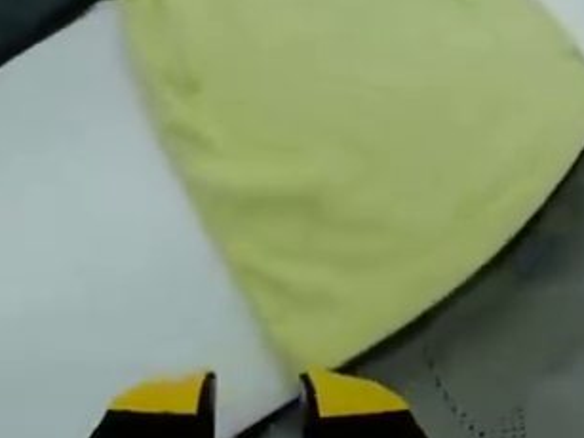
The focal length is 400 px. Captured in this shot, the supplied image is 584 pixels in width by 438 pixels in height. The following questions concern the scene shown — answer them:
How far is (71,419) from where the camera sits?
0.450 feet

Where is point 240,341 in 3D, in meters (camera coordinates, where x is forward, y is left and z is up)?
(0.164, 0.021, -0.052)

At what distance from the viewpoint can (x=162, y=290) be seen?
16.3 cm

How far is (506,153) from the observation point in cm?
22.4

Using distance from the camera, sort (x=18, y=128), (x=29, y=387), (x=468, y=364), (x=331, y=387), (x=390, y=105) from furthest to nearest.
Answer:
(x=390, y=105) → (x=468, y=364) → (x=18, y=128) → (x=29, y=387) → (x=331, y=387)

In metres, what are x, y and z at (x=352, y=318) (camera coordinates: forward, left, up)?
(0.174, -0.027, -0.044)

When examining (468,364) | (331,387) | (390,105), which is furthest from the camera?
(390,105)

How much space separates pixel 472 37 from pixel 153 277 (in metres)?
0.260

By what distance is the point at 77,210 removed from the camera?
163 millimetres

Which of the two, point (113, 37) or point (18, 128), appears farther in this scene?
point (113, 37)

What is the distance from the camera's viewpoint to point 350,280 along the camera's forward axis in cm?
17.9

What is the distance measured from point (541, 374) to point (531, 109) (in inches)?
6.88

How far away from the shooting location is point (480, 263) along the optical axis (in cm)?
19.7

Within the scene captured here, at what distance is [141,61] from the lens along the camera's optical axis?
0.189 meters

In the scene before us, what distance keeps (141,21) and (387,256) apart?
17.9 cm

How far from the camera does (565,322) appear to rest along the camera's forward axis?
20.6 centimetres

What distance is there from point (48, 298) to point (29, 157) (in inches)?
2.75

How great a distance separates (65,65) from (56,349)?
0.146 m

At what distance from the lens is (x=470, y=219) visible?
0.203 meters

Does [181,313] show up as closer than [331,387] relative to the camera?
No

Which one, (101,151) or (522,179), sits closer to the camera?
(101,151)

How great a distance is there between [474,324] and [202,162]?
166 millimetres

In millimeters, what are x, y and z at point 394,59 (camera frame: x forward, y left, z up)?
(223, -63, 94)
